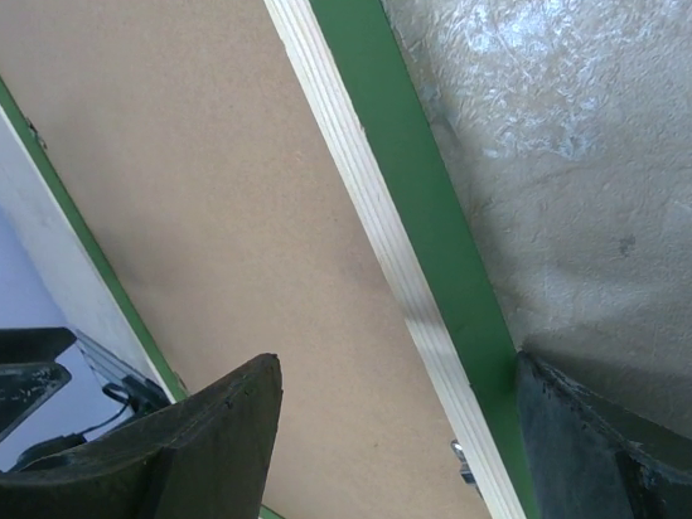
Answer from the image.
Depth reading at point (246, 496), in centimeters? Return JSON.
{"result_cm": 11.5}
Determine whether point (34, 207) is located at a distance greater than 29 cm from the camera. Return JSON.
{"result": true}
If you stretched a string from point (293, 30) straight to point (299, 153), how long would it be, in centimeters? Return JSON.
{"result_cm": 4.6}
